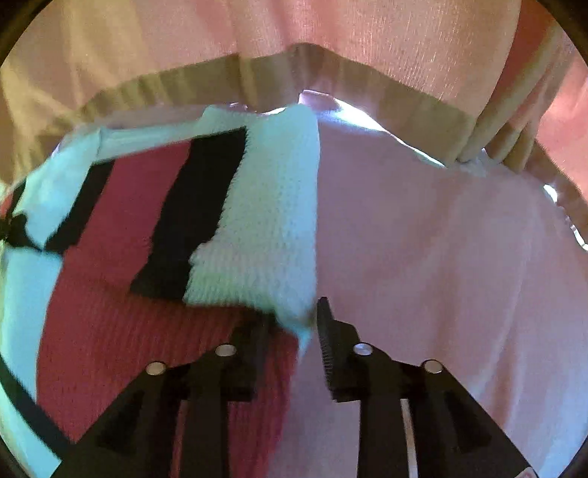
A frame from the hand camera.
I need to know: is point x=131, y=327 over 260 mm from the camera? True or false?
False.
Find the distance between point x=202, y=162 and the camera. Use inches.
Approx. 6.9 in.
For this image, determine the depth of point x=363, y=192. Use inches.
Approx. 7.1 in.
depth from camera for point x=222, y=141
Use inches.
Approx. 7.2 in.
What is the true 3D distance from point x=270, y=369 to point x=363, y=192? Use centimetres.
Approx. 14.6 cm.
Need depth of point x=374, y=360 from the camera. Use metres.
Approx. 0.071 m.
